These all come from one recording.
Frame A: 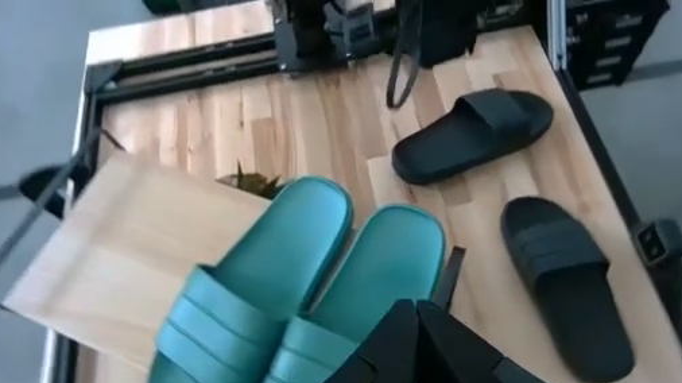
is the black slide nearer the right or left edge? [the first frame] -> right
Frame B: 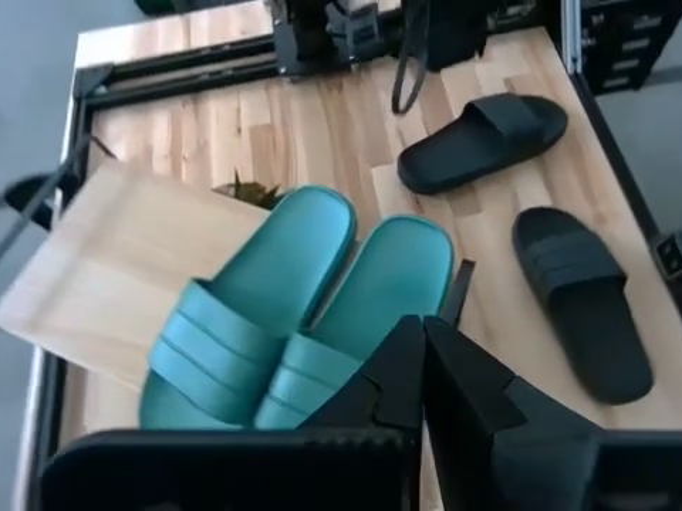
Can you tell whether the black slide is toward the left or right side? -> right
